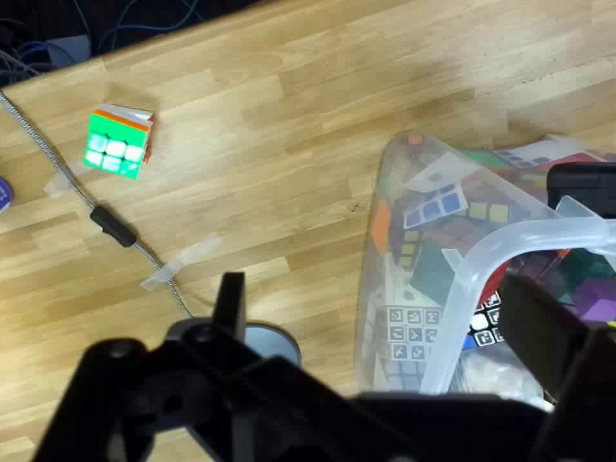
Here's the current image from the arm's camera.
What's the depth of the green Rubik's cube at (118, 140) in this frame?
47.5 centimetres

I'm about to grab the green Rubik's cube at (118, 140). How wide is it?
5.8 centimetres

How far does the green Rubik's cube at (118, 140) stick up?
5.7 centimetres

